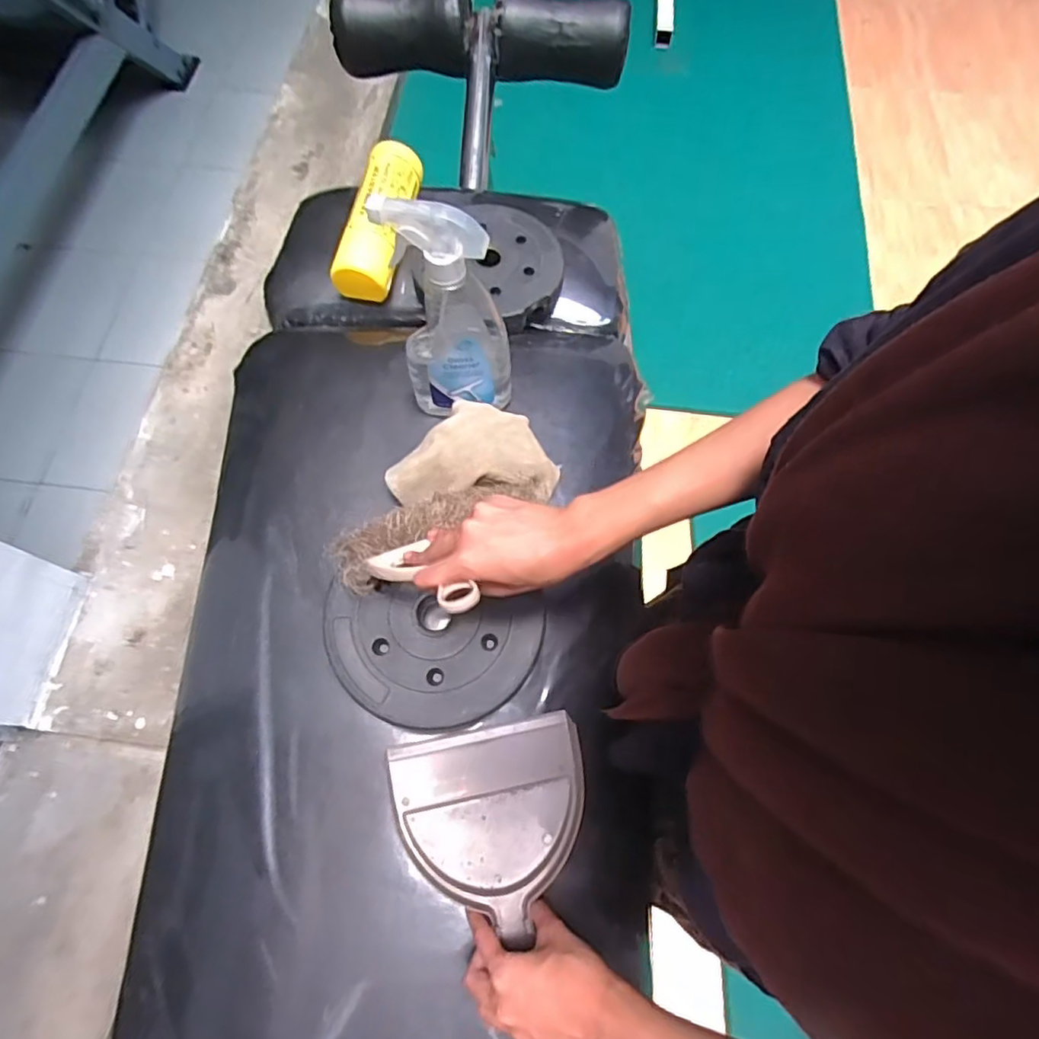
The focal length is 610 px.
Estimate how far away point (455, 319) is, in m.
0.48
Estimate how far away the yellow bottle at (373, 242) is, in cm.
68.6
